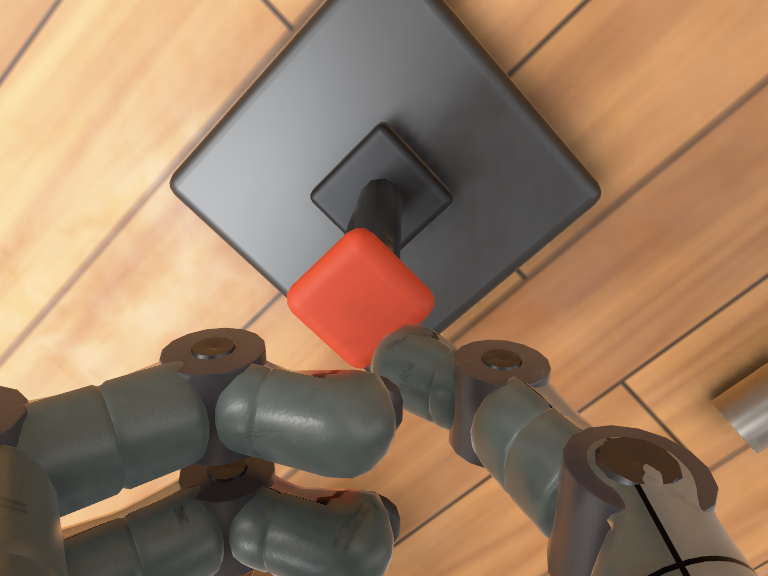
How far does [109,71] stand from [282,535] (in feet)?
0.925

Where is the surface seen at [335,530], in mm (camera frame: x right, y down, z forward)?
(-7, 37, 87)

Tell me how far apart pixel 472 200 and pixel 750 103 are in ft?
0.486

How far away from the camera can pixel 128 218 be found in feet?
1.050

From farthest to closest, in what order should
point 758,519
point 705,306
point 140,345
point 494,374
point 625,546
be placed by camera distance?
1. point 758,519
2. point 140,345
3. point 705,306
4. point 494,374
5. point 625,546

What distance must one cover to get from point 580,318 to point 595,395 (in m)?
0.053

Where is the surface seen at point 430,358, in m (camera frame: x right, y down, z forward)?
(0.009, 0.014, 0.113)

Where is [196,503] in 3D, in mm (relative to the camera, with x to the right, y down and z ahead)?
(-30, 34, 91)

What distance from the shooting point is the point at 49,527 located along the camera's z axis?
0.061 metres

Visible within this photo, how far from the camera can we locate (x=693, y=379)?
34.2cm

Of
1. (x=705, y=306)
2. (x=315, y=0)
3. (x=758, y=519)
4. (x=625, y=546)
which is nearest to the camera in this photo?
(x=625, y=546)

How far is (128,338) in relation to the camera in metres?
0.347

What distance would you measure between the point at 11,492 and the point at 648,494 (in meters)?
0.074

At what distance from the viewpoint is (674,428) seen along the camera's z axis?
35.5 cm

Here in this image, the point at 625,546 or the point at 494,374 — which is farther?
the point at 494,374

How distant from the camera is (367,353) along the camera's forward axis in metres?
0.148

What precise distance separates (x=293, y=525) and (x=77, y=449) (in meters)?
0.034

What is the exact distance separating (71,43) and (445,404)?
0.287 metres

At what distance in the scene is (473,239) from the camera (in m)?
0.291

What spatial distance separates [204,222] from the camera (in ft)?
0.976

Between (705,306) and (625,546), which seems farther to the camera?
(705,306)

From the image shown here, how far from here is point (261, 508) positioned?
9.1 cm

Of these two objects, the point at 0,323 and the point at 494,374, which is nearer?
the point at 494,374
